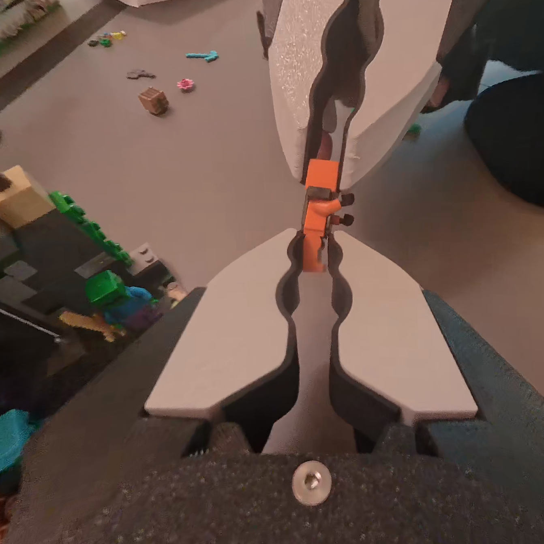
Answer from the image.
farther from viewpoint the spot at pixel <525, 404> vs the spot at pixel <91, 171> = the spot at pixel <91, 171>
the spot at pixel <337, 361>/the spot at pixel <308, 153> farther from lens = the spot at pixel <308, 153>
camera depth of the spot at pixel <263, 283> = 9.7 centimetres
range to the spot at pixel <127, 442> = 6.3 centimetres
